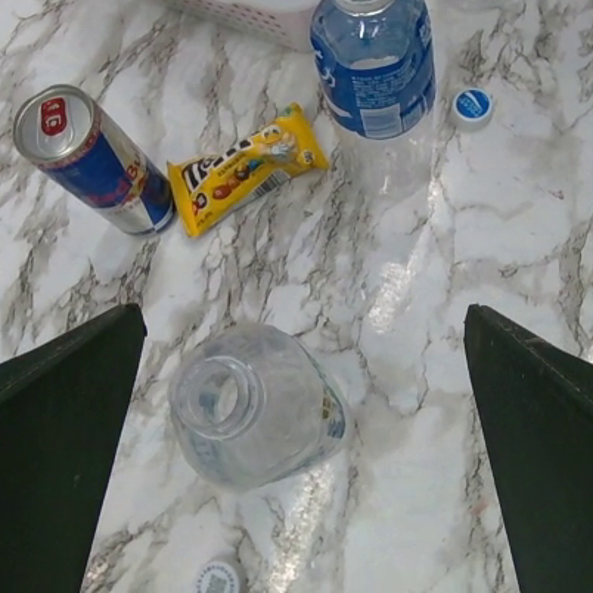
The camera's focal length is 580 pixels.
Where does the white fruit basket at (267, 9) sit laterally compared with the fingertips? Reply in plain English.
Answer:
Centering the tool tip on the white fruit basket at (267, 9) calls for a sideways translation of 1.2 inches left.
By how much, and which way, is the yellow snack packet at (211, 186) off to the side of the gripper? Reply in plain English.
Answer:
Laterally, the yellow snack packet at (211, 186) lies away from the gripper tips by 3.0 inches left.
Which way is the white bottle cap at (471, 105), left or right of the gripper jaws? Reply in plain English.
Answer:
The white bottle cap at (471, 105) lies to the gripper's right.
